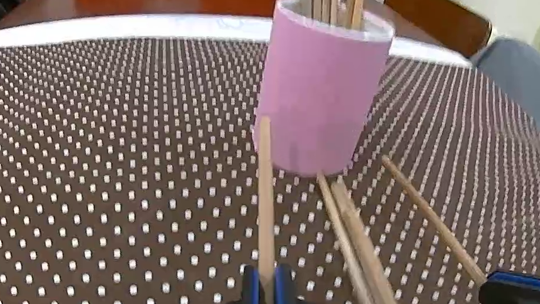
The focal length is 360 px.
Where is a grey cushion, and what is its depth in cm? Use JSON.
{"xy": [502, 56], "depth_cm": 60.4}
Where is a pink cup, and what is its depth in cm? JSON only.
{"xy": [323, 72], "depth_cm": 20.8}
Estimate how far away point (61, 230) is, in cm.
19.2
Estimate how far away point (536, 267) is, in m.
0.23
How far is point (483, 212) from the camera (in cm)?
26.7
